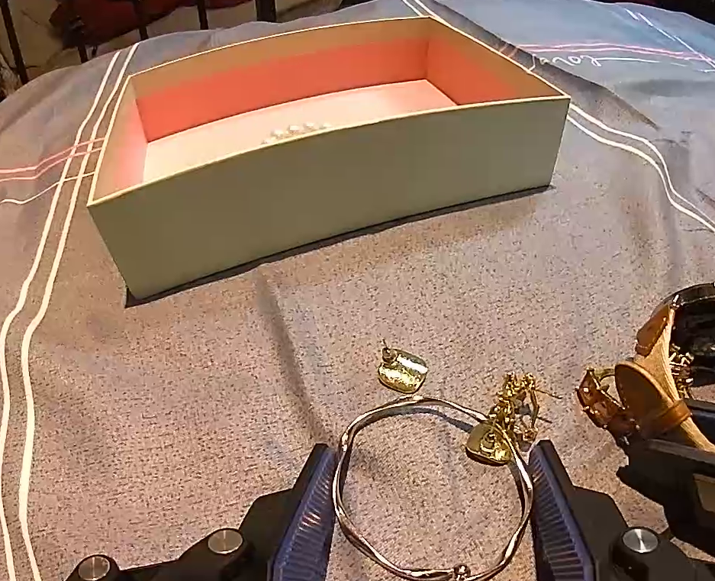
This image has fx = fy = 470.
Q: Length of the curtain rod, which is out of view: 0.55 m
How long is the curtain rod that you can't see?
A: The curtain rod is 0.55 m long.
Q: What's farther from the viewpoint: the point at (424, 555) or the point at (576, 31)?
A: The point at (576, 31).
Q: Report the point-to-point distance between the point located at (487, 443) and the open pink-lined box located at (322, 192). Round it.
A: Roughly 11 cm.
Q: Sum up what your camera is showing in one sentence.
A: My gripper is around a silver-coloured bangle on a grey cloth, with gold-coloured jewellery, a strapped watch and an open box nearby.
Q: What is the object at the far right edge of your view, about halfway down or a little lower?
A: It looks like a watch with a brown and tan strap.
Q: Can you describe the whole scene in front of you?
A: I see an open, pale box with a pink interior sitting on a grey fabric surface with white and pink lines. Between my gripper's fingers is a silver-coloured ring-shaped bangle, with small gold-coloured jewellery pieces lying near it. A watch with a brown and tan strap is at the right edge.
